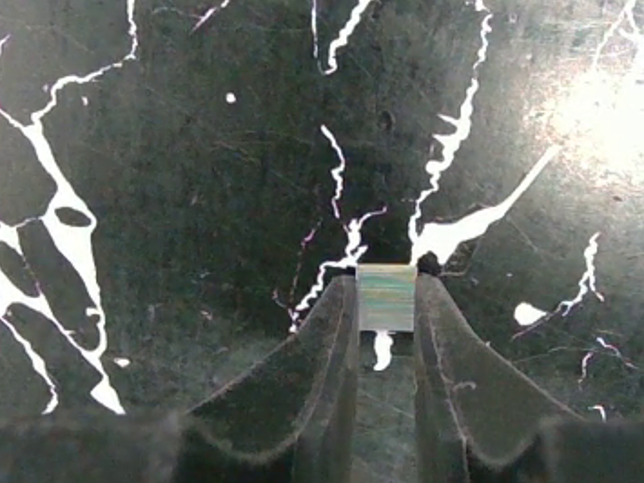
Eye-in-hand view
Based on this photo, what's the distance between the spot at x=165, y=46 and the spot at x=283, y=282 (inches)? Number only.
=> 2.1
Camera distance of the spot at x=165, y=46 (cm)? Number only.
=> 13.1
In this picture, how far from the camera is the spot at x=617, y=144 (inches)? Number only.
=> 5.1
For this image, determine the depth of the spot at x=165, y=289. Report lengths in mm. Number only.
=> 158
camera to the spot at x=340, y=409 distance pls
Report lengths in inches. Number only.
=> 3.6
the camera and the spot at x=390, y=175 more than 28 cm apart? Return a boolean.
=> false
